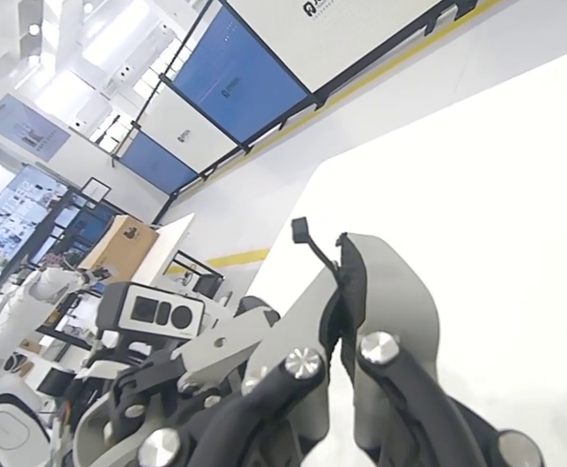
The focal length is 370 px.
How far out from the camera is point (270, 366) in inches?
3.44

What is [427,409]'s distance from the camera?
2.60 inches

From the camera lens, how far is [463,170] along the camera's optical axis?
1.260 feet

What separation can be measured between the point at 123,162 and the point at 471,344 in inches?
223.31

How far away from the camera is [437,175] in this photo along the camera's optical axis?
0.419 m

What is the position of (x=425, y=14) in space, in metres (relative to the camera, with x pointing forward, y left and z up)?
(2.327, -0.940, 1.438)

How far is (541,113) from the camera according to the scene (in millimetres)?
335

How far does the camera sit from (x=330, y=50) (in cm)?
285.0

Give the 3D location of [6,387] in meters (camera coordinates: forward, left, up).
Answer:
(1.188, 0.732, -0.433)

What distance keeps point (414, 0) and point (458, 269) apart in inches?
102.20

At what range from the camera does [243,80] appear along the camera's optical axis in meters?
3.500

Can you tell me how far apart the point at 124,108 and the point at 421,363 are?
19.626 feet

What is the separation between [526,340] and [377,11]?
277.5cm

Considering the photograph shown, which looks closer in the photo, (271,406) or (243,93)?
(271,406)

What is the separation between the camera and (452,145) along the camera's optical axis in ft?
1.408

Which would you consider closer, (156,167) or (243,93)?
(243,93)

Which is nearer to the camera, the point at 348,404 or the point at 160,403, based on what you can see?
the point at 160,403
